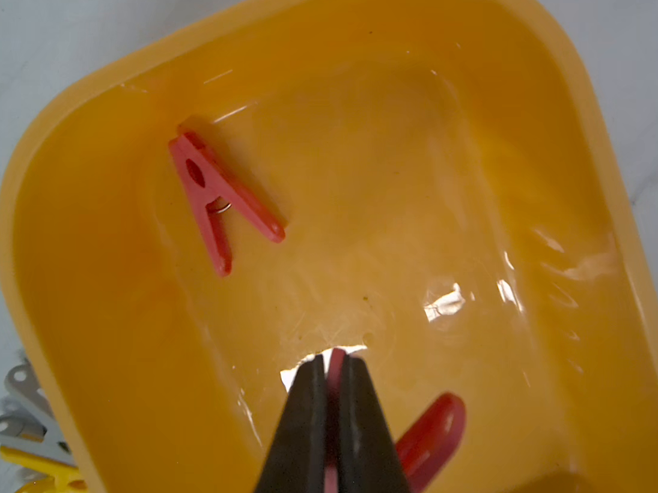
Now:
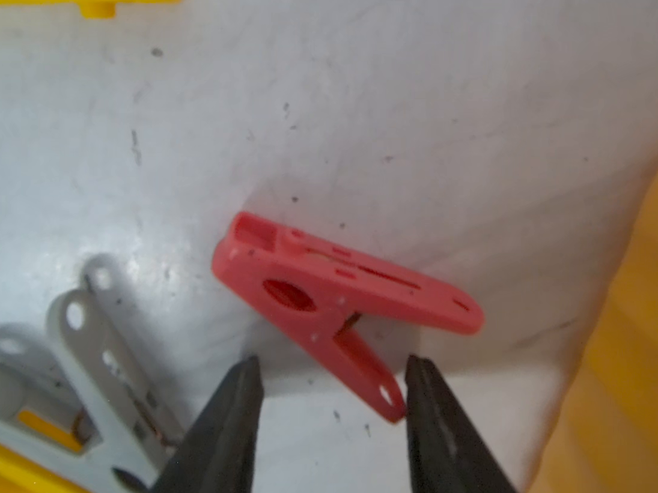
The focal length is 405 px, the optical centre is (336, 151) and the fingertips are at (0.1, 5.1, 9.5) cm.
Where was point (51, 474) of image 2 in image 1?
[35, 455]
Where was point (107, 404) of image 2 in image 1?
[44, 412]
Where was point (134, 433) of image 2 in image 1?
[57, 421]
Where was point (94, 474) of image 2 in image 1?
[50, 448]
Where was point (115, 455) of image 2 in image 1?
[56, 436]
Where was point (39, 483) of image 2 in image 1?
[33, 462]
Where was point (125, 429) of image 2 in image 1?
[54, 421]
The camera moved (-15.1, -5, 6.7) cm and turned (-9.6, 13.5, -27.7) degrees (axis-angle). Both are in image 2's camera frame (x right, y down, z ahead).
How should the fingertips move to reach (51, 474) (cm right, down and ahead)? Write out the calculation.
Match in image 1: (35, 455)
Lens distortion: small
With the camera's turn undone = (35, 455) rotated by (9.6, -13.5, 27.7) degrees = (-232, 206)
Disparity in x = -232 - 51 = -283 px
Pixels from centre = -232 - 336 = -568 px
Depth = (focal length × move right - pixels from centre × move ahead) / disparity = (405 × (-15.1) - (-568) × 6.7) / (-283) = (-6115.5 - (-3805.6)) / (-283) = -2309.9 / (-283) = 8.2 cm
Right of the camera ≈ -5.8 cm
Down from the camera ≈ 6.1 cm
Offset = (right, down, depth) - fingertips = (-5.8, 6.1, 8.2) - (0.1, 5.1, 9.5) = (-5.9, 1.0, -1.3) cm
Between the fingers? no
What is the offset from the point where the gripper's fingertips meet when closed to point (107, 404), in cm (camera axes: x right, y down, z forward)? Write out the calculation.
Match in image 1: (44, 412)
Lens distortion: small
With the camera's turn undone = (44, 412) rotated by (9.6, -13.5, 27.7) degrees = (-202, 166)
Disparity in x = -202 - 107 = -309 px
Pixels from centre = -202 - 336 = -538 px
Depth = (focal length × move right - pixels from centre × move ahead) / disparity = (405 × (-15.1) - (-538) × 6.7) / (-309) = (-6115.5 - (-3604.6)) / (-309) = -2510.9 / (-309) = 8.1 cm
Right of the camera ≈ -4.6 cm
Down from the camera ≈ 4.8 cm
Offset = (right, down, depth) - fingertips = (-4.6, 4.8, 8.1) - (0.1, 5.1, 9.5) = (-4.7, -0.3, -1.4) cm
Between the fingers? maybe
